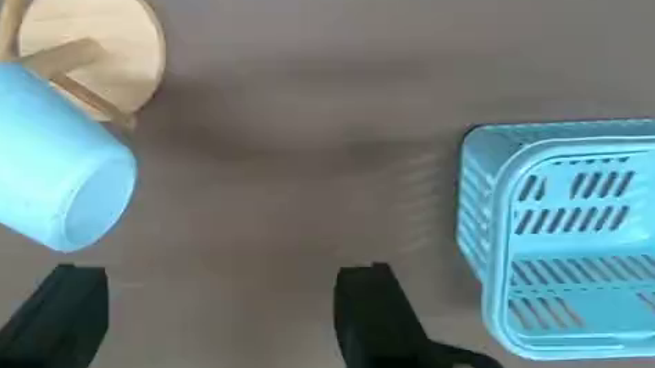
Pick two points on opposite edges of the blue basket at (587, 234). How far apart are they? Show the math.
Actual size ≈ 23.2 cm
Opposite edges: (576, 122), (576, 359)
Size in pixels = 359 − 122 = 237 px
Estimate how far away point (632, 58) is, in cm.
56.3
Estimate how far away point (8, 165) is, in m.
0.241
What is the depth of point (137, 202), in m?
0.596
